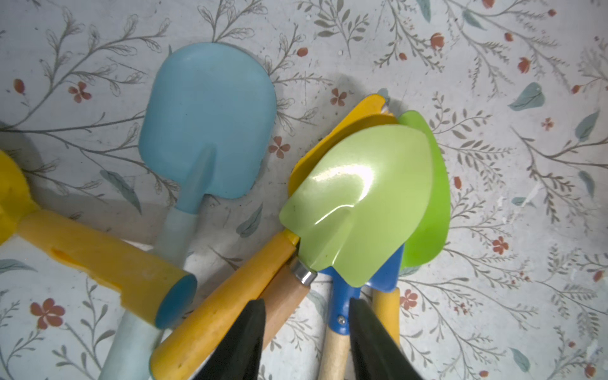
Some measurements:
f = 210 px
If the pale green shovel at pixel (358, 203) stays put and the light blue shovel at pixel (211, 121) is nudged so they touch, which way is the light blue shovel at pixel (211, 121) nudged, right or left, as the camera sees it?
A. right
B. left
A. right
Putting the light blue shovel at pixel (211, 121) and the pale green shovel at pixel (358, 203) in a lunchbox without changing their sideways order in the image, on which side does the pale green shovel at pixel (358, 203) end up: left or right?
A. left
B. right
B. right
